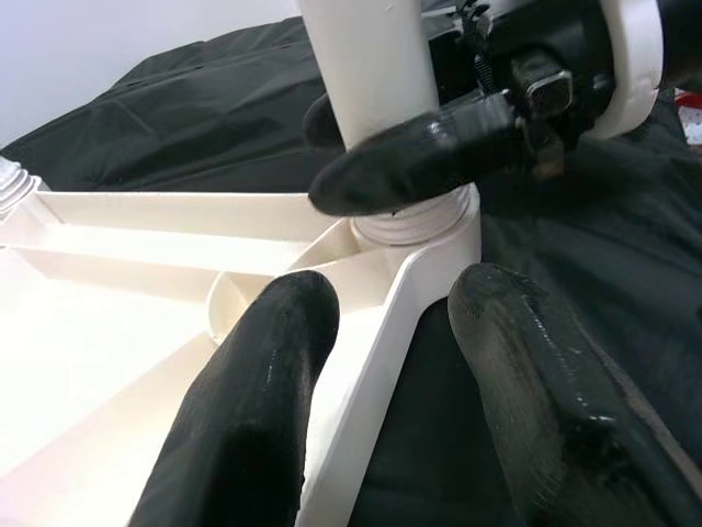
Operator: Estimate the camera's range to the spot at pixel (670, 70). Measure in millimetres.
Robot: Depth: 134 mm.
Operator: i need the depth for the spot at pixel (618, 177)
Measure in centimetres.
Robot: I'd estimate 22.8 cm.
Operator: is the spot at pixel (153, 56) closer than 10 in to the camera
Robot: No
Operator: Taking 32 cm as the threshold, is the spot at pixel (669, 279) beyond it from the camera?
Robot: No
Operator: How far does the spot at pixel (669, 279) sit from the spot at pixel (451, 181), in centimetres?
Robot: They're about 11.1 cm apart.
